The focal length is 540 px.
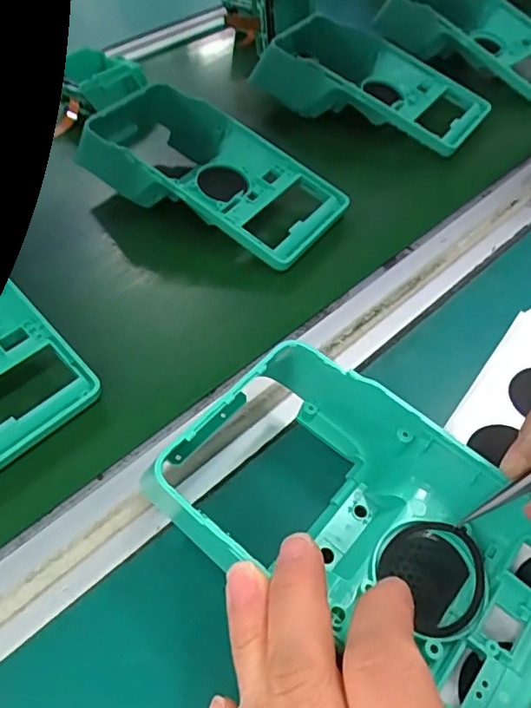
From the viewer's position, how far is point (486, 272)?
0.310 metres

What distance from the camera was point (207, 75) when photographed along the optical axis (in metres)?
0.587

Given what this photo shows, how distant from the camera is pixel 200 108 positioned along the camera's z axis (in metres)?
0.384

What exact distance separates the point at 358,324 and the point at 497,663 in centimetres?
17.3

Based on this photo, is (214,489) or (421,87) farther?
(421,87)

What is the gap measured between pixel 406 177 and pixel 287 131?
4.24 inches

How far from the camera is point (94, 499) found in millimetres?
239

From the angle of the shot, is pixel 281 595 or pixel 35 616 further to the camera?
pixel 35 616

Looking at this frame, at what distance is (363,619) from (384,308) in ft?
0.629

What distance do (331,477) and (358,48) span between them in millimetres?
385

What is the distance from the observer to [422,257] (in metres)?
0.327

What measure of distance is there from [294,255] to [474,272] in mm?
105

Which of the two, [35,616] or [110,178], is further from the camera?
[110,178]

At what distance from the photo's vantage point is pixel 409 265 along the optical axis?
32.3 centimetres

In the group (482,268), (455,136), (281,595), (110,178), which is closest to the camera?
(281,595)

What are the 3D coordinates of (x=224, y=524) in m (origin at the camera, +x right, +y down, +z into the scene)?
(-0.017, 0.070, 0.220)

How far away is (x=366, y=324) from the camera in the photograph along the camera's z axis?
28.9 centimetres

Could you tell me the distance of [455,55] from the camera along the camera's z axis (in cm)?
48.6

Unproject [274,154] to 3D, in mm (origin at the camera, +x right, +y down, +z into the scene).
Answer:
(6, -137, 370)

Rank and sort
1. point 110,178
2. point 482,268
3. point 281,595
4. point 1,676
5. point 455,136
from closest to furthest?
point 281,595 → point 1,676 → point 482,268 → point 110,178 → point 455,136

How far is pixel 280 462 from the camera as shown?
24.0 centimetres

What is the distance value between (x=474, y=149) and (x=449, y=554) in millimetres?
349

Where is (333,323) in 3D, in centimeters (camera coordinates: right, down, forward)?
(3.7, -1.7, 29.5)
